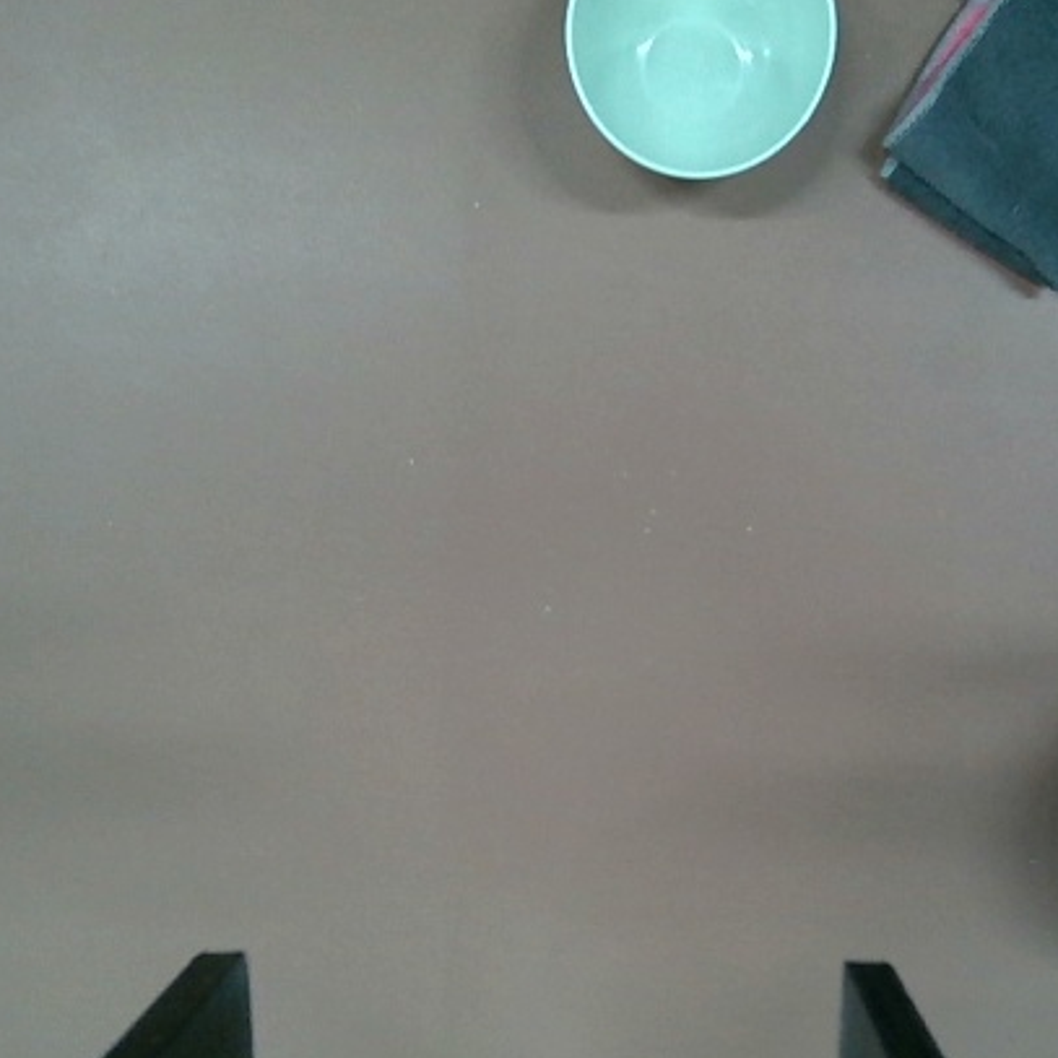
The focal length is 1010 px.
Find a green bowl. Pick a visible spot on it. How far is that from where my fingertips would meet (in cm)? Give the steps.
Where the fingertips would meet: pixel (553, 983), depth ≈ 16.4 cm
Green bowl: pixel (697, 81), depth ≈ 48.3 cm
Forward = object depth − fingertip depth = 48.3 − 16.4 = 31.9 cm
Right of the fingertips ≈ 4.8 cm
Down from the fingertips ≈ -31.9 cm
Straight-line distance = √(forward² + right² + down²) = √(31.9² + 4.8² + (-31.9)²) = 45.4 cm
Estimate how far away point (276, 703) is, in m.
0.563
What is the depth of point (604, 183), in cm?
50.3
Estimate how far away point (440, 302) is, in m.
0.516
